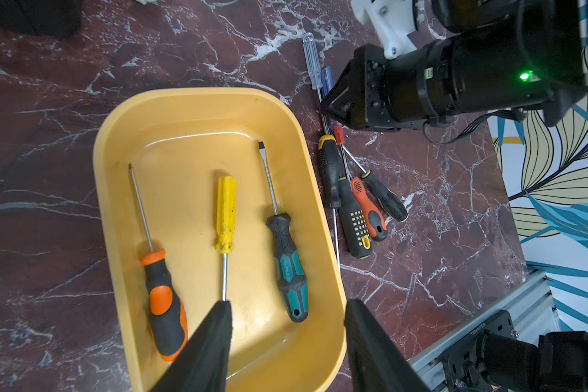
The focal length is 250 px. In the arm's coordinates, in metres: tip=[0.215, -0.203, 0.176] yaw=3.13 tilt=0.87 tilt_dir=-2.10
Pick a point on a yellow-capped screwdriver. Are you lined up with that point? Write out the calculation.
Yellow-capped screwdriver: pixel (227, 183)
Going straight down, the gripper lands at: (200, 269)
Offset right in the image ≈ 0.015 m
Offset up in the image ≈ 0.072 m
Image right, in the arm's axes = (cos(yaw), sin(yaw)) = (cos(3.13), sin(3.13)) = (-1.000, 0.012)
Image up, in the arm's axes = (-sin(yaw), cos(yaw)) = (-0.012, -1.000)
Move = offset right × image right + offset up × image up = 0.015 × (-1.000, 0.012) + 0.072 × (-0.012, -1.000) = (-0.016, -0.072) m
New position = tip + move = (0.215, -0.203) + (-0.016, -0.072) = (0.199, -0.275) m
Length of the move = √((-0.016)² + (-0.072)²) = 0.074 m
Lined up (within 0.02 m)? 0.074 ≥ 0.02, so no
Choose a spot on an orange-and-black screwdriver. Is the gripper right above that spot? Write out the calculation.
Orange-and-black screwdriver: pixel (166, 317)
Going straight down, the gripper lands at: (200, 269)
Offset right in the image ≈ -0.027 m
Offset up in the image ≈ -0.029 m
Image right, in the arm's axes = (cos(yaw), sin(yaw)) = (cos(3.13), sin(3.13)) = (-1.000, 0.012)
Image up, in the arm's axes = (-sin(yaw), cos(yaw)) = (-0.012, -1.000)
Move = offset right × image right + offset up × image up = -0.027 × (-1.000, 0.012) + (-0.029) × (-0.012, -1.000) = (0.027, 0.029) m
New position = tip + move = (0.215, -0.203) + (0.027, 0.029) = (0.242, -0.174) m
Length of the move = √(0.027² + 0.029²) = 0.040 m
Lined up (within 0.02 m)? 0.040 ≥ 0.02, so no
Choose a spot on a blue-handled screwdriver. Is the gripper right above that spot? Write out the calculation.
Blue-handled screwdriver: pixel (289, 269)
Going straight down, the gripper lands at: (200, 269)
Offset right in the image ≈ 0.080 m
Offset up in the image ≈ -0.002 m
Image right, in the arm's axes = (cos(yaw), sin(yaw)) = (cos(3.13), sin(3.13)) = (-1.000, 0.012)
Image up, in the arm's axes = (-sin(yaw), cos(yaw)) = (-0.012, -1.000)
Move = offset right × image right + offset up × image up = 0.080 × (-1.000, 0.012) + (-0.002) × (-0.012, -1.000) = (-0.080, 0.003) m
New position = tip + move = (0.215, -0.203) + (-0.080, 0.003) = (0.135, -0.200) m
Length of the move = √((-0.080)² + 0.003²) = 0.080 m
Lined up (within 0.02 m)? 0.080 ≥ 0.02, so no
